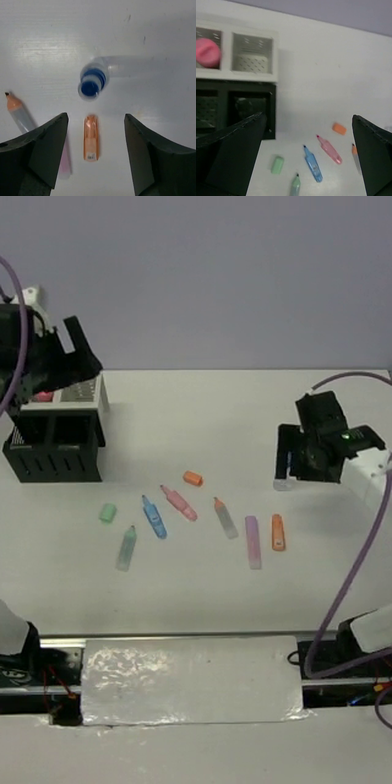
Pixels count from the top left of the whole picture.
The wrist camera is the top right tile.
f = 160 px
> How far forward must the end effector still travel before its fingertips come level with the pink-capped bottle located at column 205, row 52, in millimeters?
About 143 millimeters.
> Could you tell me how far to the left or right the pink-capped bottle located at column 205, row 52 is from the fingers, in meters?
Roughly 0.176 meters left for the pink-capped bottle located at column 205, row 52.
